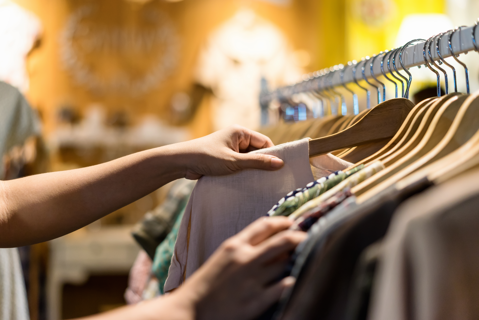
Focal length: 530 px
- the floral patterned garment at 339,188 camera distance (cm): 76.4
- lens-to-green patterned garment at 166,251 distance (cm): 113.9
